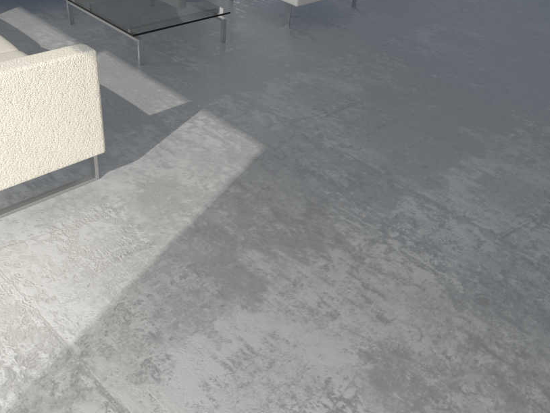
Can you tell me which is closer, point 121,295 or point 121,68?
point 121,295

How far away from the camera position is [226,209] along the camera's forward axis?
246cm

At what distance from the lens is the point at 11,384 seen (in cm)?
172

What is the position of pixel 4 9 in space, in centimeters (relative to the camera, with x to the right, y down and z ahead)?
(-178, -130, 397)

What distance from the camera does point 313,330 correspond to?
1.97 meters

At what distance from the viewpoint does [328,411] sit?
5.69 feet

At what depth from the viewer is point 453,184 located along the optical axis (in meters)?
2.76

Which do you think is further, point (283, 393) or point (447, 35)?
point (447, 35)

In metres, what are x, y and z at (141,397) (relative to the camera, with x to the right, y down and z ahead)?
(-0.38, 0.54, 1.72)

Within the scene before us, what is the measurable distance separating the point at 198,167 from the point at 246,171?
215 millimetres

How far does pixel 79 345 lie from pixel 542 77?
336 centimetres

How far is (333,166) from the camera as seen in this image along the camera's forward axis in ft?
9.16

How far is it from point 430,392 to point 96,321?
1.07 metres

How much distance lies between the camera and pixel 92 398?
1704 mm

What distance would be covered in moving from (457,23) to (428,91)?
135cm

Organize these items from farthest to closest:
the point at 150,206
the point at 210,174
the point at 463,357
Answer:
the point at 210,174, the point at 150,206, the point at 463,357

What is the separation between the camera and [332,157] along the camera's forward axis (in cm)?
286

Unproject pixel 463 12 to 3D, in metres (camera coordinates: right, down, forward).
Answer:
(1.53, -1.57, 4.83)

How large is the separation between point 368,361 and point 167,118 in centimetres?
167

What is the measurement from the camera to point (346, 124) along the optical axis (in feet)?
10.3

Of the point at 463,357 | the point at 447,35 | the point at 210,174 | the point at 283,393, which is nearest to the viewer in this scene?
the point at 283,393

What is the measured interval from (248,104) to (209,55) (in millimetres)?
661

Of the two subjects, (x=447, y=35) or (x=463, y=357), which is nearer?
(x=463, y=357)
